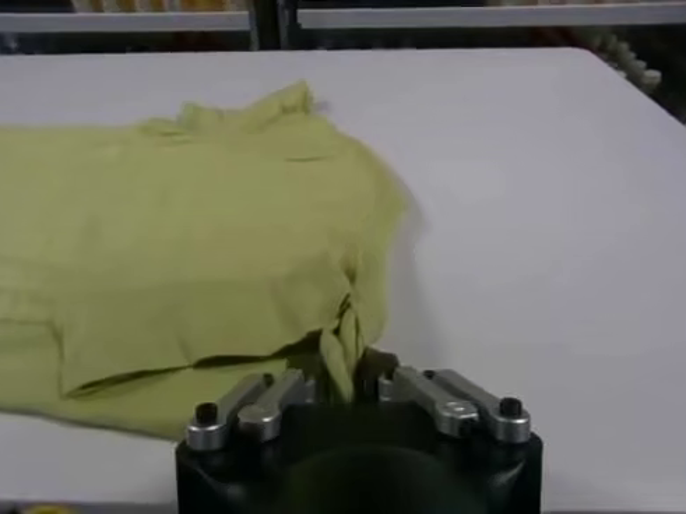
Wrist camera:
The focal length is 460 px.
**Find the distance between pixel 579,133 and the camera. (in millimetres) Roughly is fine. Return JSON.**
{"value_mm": 453}

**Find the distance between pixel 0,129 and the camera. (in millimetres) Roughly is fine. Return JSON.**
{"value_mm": 454}

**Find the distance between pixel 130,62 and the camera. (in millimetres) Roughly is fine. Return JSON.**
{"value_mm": 613}

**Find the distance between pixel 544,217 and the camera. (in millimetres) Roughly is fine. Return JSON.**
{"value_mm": 355}

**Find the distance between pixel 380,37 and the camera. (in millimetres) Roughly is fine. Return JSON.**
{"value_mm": 1226}

